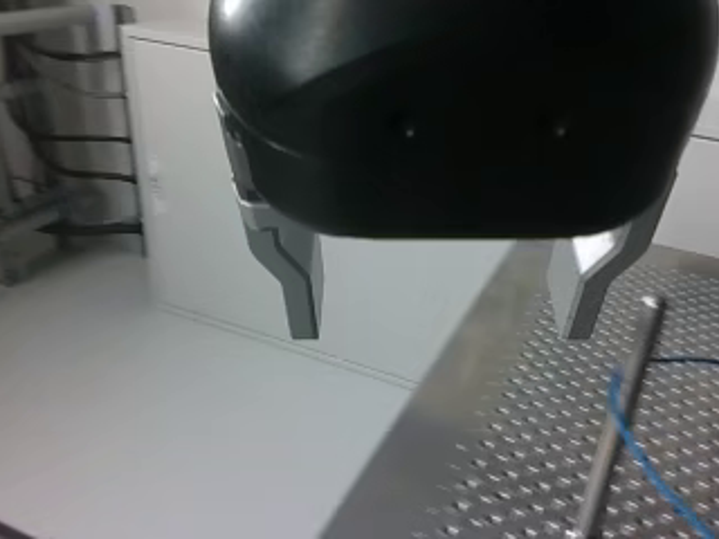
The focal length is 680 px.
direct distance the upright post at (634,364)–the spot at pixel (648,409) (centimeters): 20
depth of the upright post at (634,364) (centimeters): 32
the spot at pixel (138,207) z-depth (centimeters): 200
